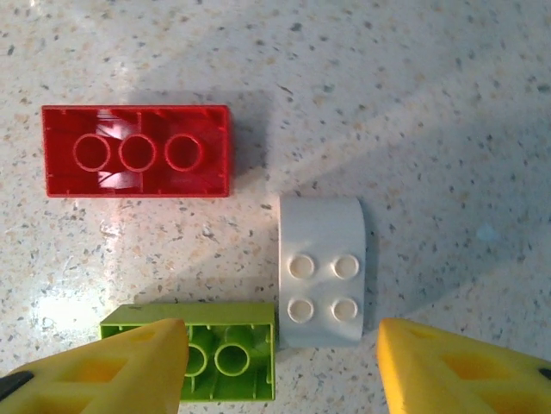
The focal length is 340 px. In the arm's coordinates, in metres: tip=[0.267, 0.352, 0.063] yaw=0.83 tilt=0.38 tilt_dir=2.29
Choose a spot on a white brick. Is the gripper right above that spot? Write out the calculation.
White brick: pixel (321, 272)
Spot straight below the gripper: (277, 298)
Gap right in the image ~ 0.017 m
Gap up in the image ~ 0.010 m
Image right, in the arm's axes = (cos(yaw), sin(yaw)) = (cos(0.83), sin(0.83)) = (0.675, 0.738)
Image up, in the arm's axes = (-sin(yaw), cos(yaw)) = (-0.738, 0.675)
Move = gap right * image right + gap up * image up = 0.017 * (0.675, 0.738) + 0.010 * (-0.738, 0.675) = (0.004, 0.019) m
Goal = tip + move = (0.267, 0.352) + (0.004, 0.019) = (0.271, 0.371) m
Distance to move = sqrt(0.004**2 + 0.019**2) = 0.019 m
Lined up (within 0.02 m)? 0.019 < 0.02, so yes
